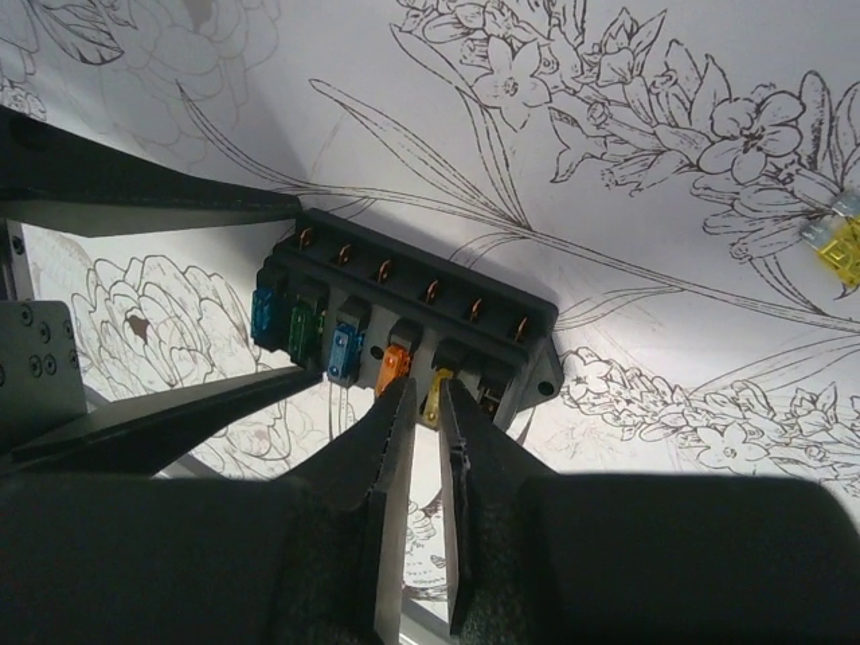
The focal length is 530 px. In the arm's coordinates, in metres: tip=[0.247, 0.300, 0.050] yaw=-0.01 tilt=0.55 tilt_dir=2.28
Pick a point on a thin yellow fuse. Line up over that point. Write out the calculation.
Thin yellow fuse: pixel (427, 409)
Where the gripper would land: (434, 363)
Offset right in the image ≈ -0.002 m
Offset up in the image ≈ -0.017 m
Image right, in the arm's axes = (cos(yaw), sin(yaw)) = (cos(-0.01), sin(-0.01)) = (1.000, -0.010)
Image up, in the arm's axes = (-sin(yaw), cos(yaw)) = (0.010, 1.000)
Move = offset right × image right + offset up × image up = -0.002 × (1.000, -0.010) + (-0.017) × (0.010, 1.000) = (-0.002, -0.017) m
Target = tip + move = (0.247, 0.300) + (-0.002, -0.017) = (0.245, 0.283) m
Distance to move = √((-0.002)² + (-0.017)²) = 0.017 m
Lined up before the move (within 0.02 m)? 0.017 < 0.02, so yes
